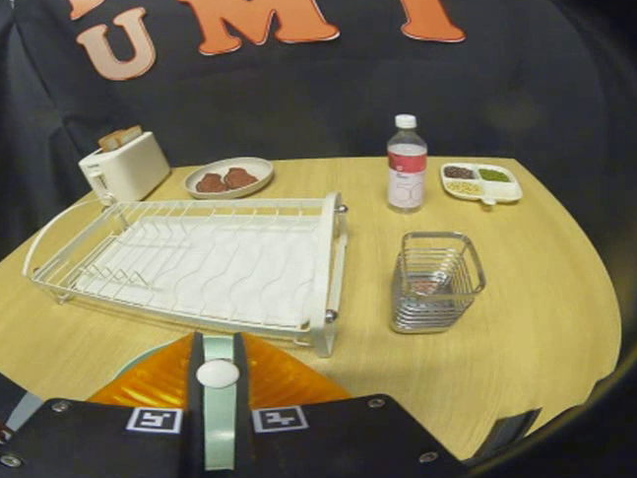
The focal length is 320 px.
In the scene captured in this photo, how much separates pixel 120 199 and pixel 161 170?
144mm

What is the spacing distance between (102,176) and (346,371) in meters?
0.611

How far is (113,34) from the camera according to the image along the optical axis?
534 millimetres

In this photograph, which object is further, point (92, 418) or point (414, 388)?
point (414, 388)

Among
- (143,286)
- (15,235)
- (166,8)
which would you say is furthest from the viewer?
(15,235)

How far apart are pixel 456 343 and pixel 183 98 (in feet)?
2.576

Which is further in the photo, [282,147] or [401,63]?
[282,147]

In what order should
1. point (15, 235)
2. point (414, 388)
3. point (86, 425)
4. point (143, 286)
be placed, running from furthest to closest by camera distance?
point (15, 235) > point (143, 286) > point (414, 388) > point (86, 425)

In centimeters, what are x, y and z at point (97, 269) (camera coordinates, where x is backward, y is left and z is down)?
(-42.7, 34.7, 6.2)

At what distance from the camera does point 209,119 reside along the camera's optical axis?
0.705m

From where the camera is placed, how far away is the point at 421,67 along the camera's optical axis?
57.5cm

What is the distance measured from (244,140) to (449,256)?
58.0 centimetres

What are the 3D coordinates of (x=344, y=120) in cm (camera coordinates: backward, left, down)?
(-68.2, -7.2, -29.6)

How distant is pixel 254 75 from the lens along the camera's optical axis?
2.041ft

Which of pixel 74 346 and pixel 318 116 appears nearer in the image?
pixel 74 346

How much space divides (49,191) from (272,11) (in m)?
0.944

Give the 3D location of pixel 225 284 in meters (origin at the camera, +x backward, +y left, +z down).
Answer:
(-0.409, 0.120, 0.070)

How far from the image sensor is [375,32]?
53.2 cm

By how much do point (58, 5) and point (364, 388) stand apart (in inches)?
46.06

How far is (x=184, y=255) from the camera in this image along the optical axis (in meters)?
0.458

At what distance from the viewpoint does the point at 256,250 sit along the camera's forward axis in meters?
0.458

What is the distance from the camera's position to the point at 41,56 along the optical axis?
55.2cm

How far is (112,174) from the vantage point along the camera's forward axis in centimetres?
54.7
